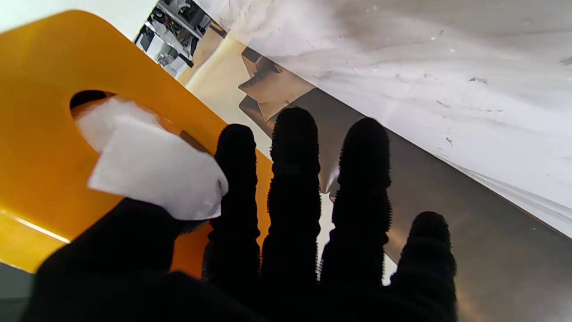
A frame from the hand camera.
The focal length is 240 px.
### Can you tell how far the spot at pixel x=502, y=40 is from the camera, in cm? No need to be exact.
13cm

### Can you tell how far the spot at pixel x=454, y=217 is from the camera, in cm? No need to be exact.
38cm

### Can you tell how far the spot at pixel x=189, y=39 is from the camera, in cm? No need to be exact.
276cm

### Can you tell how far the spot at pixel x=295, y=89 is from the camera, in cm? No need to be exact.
64cm

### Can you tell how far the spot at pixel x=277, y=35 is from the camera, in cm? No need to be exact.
43cm

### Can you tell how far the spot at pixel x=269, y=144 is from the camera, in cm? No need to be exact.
62cm

